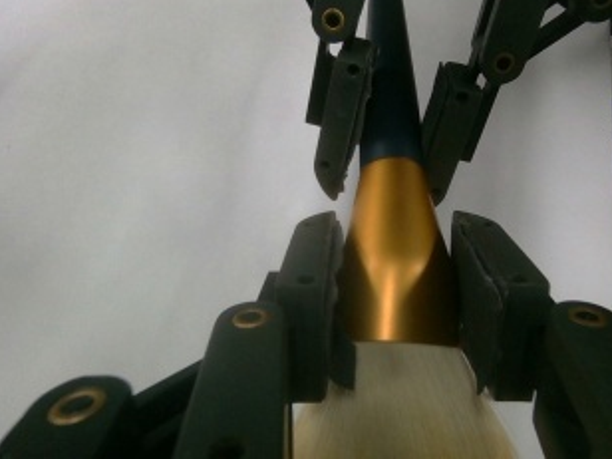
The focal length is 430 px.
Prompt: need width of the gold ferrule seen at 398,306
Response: 2.0 cm, roughly.

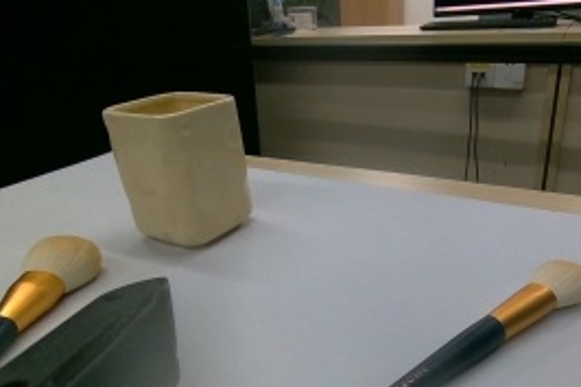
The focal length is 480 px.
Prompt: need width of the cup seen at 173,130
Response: 9.5 cm, roughly.

